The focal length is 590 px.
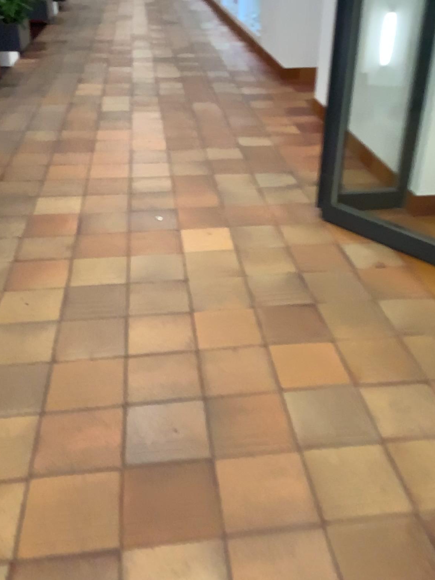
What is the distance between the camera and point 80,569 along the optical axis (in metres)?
1.44

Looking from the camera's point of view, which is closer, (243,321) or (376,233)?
(243,321)

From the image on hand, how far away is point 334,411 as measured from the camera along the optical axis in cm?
189

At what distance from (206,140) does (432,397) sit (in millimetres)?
2761

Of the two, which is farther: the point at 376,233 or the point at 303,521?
the point at 376,233

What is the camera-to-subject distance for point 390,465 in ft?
5.58

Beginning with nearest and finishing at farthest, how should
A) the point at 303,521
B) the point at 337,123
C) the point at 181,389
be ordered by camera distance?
the point at 303,521, the point at 181,389, the point at 337,123

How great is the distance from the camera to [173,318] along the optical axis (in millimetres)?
2330

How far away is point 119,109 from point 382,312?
10.7ft

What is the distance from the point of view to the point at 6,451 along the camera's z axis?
1758 mm

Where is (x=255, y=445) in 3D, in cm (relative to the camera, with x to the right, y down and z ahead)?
(11, 46, 178)

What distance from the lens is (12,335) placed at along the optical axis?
2.24m

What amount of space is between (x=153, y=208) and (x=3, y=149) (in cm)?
150

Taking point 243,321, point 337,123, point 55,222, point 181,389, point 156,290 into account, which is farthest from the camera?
point 55,222

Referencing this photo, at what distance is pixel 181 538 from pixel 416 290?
1.48 metres

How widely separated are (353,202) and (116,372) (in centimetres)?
166

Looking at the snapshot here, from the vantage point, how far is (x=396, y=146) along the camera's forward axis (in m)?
3.45

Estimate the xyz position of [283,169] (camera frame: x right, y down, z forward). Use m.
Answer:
(0.42, -0.77, 3.74)

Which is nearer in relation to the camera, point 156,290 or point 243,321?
point 243,321

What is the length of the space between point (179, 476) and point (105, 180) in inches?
90.2

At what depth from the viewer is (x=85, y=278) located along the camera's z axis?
258 centimetres

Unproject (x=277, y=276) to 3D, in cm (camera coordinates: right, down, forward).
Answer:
(26, -6, 259)

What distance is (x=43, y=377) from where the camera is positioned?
2.03 metres
